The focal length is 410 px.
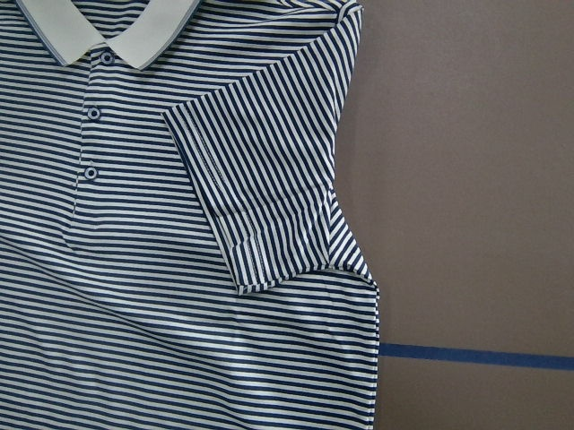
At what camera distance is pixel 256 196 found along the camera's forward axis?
0.334m

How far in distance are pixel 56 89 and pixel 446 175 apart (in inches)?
13.23

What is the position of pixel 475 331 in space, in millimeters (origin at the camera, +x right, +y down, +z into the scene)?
(141, 89, 311)

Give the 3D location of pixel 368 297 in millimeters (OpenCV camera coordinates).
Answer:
(60, 63, 312)

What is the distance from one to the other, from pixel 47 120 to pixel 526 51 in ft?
1.312

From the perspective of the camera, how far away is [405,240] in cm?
32.2

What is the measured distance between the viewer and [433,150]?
325 millimetres

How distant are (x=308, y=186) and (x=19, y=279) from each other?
0.256 m

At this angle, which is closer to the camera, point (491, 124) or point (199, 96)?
point (491, 124)

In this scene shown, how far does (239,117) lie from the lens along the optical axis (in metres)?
0.337

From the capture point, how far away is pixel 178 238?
335 mm

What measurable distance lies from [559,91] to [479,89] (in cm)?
5.9

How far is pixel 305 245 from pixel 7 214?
255 millimetres

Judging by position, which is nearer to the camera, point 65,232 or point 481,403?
point 481,403

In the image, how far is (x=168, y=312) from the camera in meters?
0.332

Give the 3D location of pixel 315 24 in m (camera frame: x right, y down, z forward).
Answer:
(0.022, -0.153, 0.334)

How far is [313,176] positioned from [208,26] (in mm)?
160

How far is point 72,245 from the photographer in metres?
0.344

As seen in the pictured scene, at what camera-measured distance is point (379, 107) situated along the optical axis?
333 mm

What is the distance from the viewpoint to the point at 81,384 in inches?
13.24
